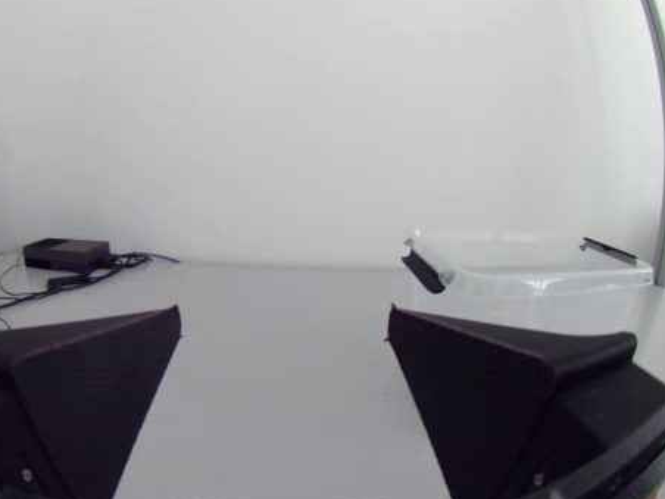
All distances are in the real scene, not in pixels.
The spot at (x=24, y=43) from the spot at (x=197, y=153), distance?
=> Around 78.3cm.
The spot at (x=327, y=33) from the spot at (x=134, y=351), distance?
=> Around 80.3cm.
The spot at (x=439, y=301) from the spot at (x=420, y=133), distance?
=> Around 58.9cm.
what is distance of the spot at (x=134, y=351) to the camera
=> Its depth is about 6.9cm.
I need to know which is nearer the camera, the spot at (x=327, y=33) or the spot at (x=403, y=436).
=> The spot at (x=403, y=436) sits closer.
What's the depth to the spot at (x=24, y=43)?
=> About 55.0cm from the camera.
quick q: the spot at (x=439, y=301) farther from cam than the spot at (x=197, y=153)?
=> nope
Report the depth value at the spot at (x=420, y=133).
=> 74.8cm.
